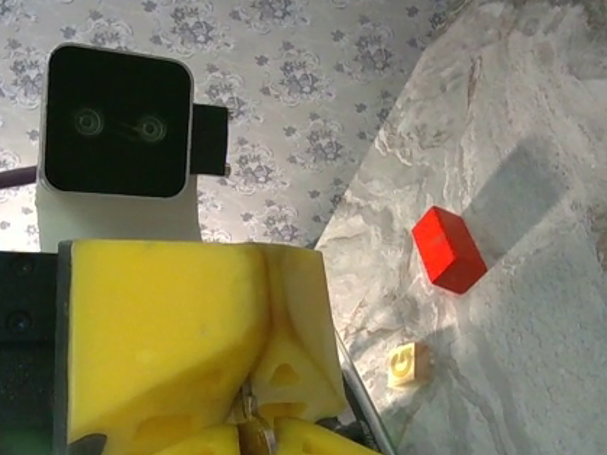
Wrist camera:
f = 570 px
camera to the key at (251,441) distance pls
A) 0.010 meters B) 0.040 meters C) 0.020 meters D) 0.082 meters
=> D
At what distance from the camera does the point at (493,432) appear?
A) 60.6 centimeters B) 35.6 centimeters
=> B
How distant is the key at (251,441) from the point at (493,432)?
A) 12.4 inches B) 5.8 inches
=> A
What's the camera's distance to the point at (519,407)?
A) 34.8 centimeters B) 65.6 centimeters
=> A
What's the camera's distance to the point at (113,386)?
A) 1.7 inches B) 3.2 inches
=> B
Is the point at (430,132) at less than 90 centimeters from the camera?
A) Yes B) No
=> A
